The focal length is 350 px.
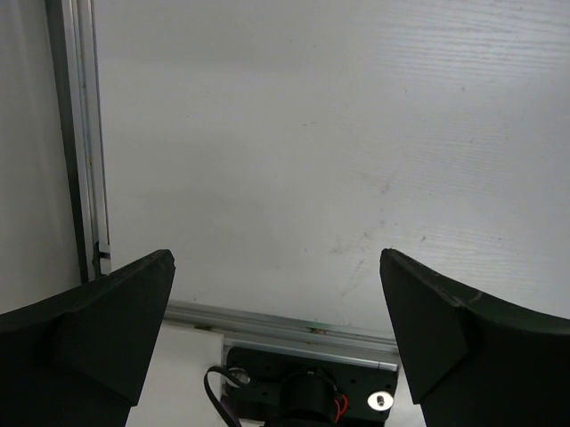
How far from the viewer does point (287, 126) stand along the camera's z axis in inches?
12.60

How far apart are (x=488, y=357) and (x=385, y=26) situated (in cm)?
28.9

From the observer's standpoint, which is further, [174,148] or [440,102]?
[174,148]

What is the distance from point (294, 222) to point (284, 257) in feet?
0.13

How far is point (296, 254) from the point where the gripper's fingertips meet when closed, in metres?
0.21

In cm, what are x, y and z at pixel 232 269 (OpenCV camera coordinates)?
(-5.9, 5.5, 37.6)

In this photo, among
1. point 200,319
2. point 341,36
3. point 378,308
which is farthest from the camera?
point 200,319

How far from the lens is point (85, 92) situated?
1.212ft

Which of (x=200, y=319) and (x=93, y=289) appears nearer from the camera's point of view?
(x=93, y=289)

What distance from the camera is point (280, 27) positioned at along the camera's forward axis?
29.3 cm

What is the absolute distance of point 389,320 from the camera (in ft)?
1.24

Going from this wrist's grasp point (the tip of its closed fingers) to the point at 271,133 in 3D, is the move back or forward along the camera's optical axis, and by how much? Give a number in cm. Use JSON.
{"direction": "forward", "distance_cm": 17.4}

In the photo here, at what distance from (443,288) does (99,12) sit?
1.175ft

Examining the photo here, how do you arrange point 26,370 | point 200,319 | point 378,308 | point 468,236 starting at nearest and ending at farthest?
1. point 26,370
2. point 468,236
3. point 378,308
4. point 200,319

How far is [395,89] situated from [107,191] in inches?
11.82

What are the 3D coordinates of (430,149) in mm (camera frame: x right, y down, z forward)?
(129, -62, 313)

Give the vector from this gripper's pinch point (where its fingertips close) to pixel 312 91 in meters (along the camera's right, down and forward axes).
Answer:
(0.028, -0.129, 0.158)

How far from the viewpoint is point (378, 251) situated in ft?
1.15

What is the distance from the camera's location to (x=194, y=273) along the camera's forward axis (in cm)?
38.3

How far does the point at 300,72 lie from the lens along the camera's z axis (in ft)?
0.99

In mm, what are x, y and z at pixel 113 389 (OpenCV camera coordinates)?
(-49, 48, 98)

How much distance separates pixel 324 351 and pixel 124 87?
346 mm

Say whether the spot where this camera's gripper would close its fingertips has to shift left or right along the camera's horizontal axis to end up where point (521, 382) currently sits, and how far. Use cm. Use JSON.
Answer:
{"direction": "right", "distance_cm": 4.6}

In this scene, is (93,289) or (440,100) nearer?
(93,289)

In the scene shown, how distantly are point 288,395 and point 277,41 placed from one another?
347 millimetres

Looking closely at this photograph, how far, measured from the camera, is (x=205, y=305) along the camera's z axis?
1.298ft

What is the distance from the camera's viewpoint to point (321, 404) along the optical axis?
35.9 centimetres
